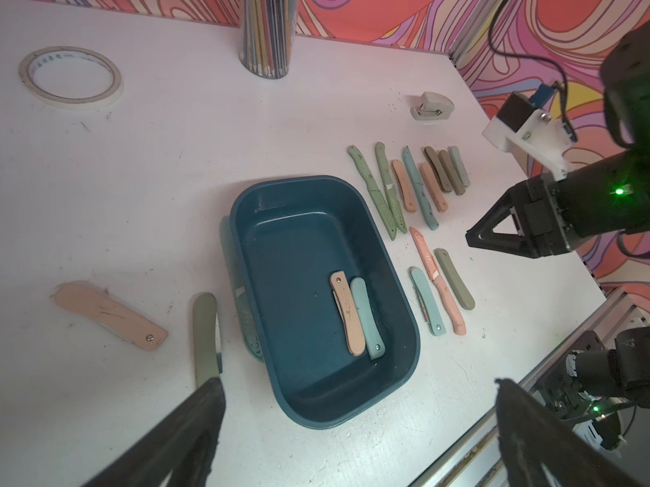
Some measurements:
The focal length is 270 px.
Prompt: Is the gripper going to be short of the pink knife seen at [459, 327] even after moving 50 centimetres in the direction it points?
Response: no

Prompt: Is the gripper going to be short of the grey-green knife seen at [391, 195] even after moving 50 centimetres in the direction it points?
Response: no

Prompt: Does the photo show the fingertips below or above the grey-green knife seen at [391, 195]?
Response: below

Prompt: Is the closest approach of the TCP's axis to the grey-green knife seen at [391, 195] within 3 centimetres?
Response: no

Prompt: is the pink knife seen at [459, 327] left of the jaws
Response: no

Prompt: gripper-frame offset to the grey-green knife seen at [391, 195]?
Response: 5.9 centimetres right, 5.4 centimetres down, 36.8 centimetres forward

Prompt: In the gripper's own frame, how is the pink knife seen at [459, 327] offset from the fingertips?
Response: 14.9 centimetres right, 19.6 centimetres down, 23.5 centimetres forward

